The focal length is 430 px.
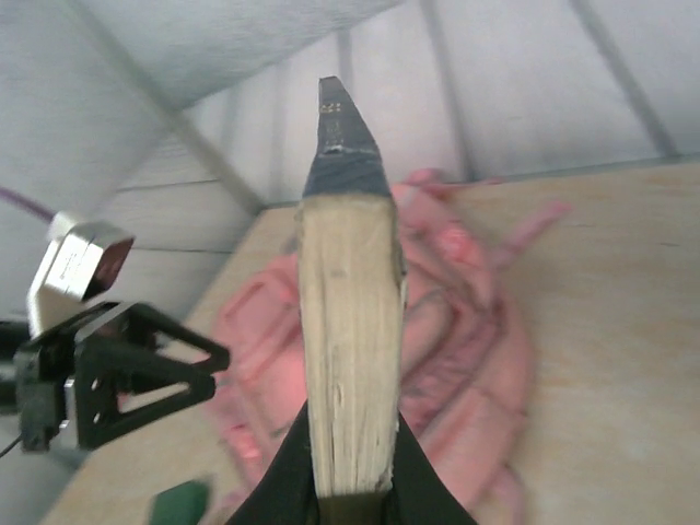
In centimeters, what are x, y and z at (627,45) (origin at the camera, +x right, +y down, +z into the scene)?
(29.2, -22.9, 44.8)

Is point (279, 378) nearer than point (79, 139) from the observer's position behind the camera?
Yes

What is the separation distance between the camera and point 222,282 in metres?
0.81

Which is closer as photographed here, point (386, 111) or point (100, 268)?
point (100, 268)

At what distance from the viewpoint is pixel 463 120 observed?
0.60 meters

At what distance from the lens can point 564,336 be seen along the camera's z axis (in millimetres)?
386

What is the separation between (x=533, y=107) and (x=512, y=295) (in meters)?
0.26

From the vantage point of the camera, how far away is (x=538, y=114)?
0.54 meters

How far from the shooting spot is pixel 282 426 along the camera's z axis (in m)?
0.43

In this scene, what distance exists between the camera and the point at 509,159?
0.58 meters

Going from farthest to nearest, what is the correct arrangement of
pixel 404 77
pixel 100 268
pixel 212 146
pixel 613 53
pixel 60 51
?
pixel 212 146 > pixel 60 51 > pixel 404 77 > pixel 613 53 > pixel 100 268

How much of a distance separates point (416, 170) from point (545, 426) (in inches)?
17.54

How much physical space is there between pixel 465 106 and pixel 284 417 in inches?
18.07

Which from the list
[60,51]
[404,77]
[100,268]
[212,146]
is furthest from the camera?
[212,146]

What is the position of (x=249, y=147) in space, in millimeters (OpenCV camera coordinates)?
(-200, -226, 837)

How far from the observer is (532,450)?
0.34 m

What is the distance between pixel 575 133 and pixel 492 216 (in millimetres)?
138

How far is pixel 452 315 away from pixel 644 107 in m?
0.32

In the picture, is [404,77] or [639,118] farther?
[404,77]

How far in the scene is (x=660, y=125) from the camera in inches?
18.13

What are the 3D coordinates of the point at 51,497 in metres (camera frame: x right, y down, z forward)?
(-0.486, 0.381, 0.686)

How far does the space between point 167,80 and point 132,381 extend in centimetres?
68.9

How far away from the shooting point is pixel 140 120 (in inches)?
32.08
